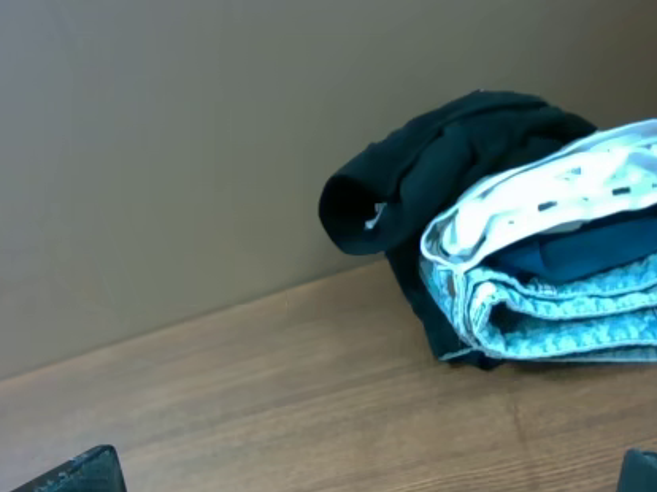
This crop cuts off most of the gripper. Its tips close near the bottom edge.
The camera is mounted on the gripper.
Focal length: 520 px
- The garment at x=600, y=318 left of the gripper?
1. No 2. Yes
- 1.
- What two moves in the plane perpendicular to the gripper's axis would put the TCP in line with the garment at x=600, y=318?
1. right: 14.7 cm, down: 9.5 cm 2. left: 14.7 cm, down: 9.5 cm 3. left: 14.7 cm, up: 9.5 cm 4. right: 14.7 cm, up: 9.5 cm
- 1.
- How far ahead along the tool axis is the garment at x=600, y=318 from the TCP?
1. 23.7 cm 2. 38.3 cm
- 1.
